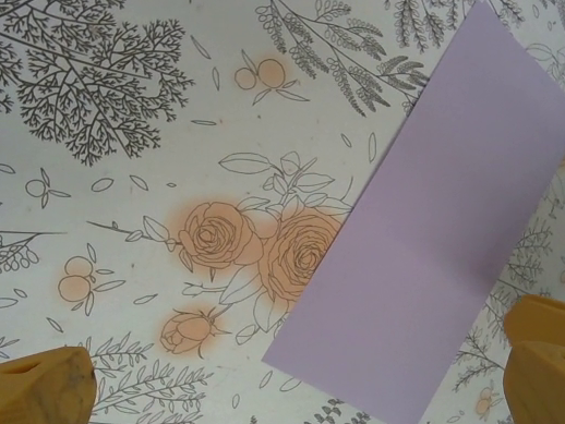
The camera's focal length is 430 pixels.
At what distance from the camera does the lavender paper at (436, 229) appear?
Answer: I'd say 21.3 centimeters.
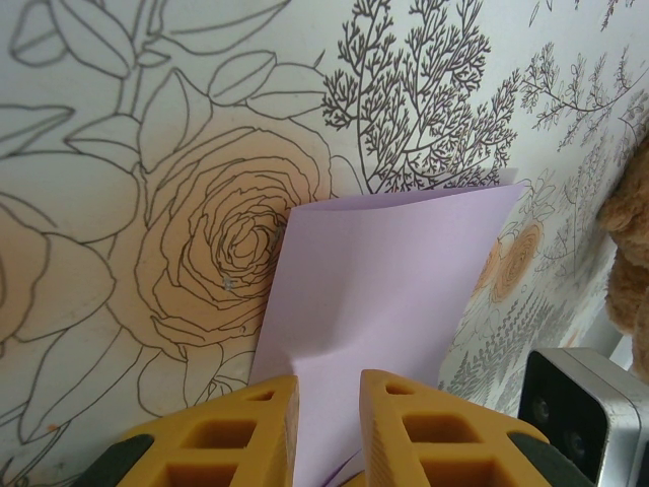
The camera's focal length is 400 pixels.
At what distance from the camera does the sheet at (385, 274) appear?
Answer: I'd say 9.8 centimeters.
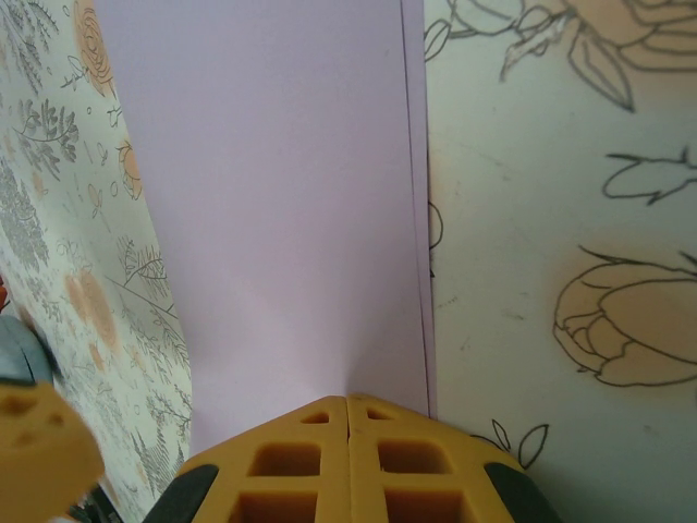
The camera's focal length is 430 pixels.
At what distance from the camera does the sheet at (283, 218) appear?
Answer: I'd say 8.9 centimeters.
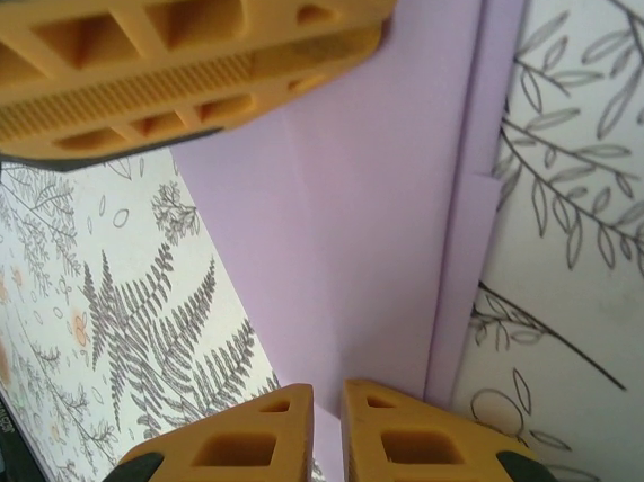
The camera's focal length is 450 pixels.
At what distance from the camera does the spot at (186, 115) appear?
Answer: I'd say 7.9 centimeters.
